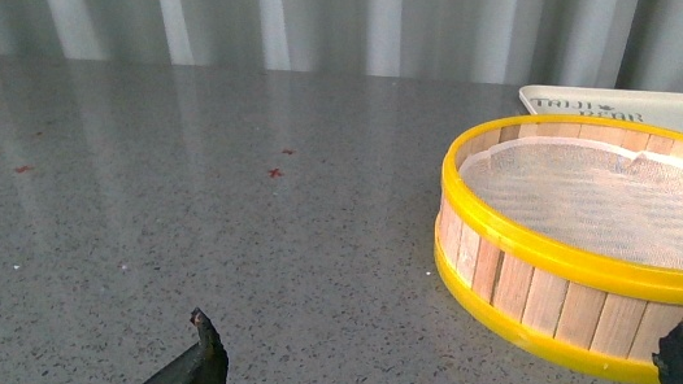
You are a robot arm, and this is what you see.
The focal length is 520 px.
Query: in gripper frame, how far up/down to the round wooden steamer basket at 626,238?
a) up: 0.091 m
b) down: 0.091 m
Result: b
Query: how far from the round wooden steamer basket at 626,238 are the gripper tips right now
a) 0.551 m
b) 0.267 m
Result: b
